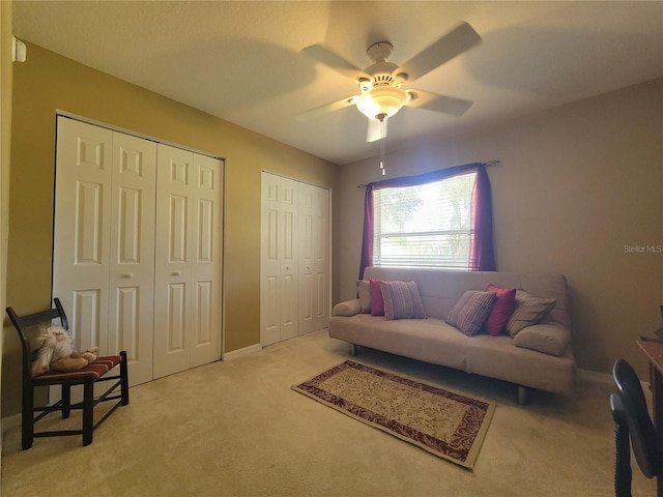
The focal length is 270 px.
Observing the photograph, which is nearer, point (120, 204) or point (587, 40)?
point (587, 40)

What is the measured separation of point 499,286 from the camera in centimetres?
270

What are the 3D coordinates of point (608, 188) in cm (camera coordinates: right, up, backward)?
(249, 54, -242)

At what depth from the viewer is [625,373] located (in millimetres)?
901

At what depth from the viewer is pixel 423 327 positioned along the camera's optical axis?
2576mm

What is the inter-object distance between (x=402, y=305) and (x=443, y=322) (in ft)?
1.43

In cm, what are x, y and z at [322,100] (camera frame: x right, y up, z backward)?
(-8, 139, -253)

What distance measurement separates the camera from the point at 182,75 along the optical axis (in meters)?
2.16

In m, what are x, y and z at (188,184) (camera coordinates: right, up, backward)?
(-1.41, 0.63, -2.65)

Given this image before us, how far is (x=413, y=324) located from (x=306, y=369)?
1153mm

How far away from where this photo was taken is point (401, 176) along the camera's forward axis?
3.67m

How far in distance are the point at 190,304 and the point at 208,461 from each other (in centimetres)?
151

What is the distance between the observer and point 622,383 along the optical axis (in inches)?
32.9

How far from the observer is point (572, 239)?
2.57 meters

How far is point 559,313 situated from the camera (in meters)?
2.38

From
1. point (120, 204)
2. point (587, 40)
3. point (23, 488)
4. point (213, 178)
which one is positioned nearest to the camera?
point (23, 488)

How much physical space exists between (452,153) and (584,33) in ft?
5.17

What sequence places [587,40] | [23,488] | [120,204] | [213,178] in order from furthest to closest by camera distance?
[213,178] > [120,204] > [587,40] > [23,488]

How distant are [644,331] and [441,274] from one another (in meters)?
1.65

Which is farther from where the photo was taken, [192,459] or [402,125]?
[402,125]

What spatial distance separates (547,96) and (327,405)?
3.26 m

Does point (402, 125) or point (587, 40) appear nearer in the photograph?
point (587, 40)

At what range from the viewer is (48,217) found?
189cm
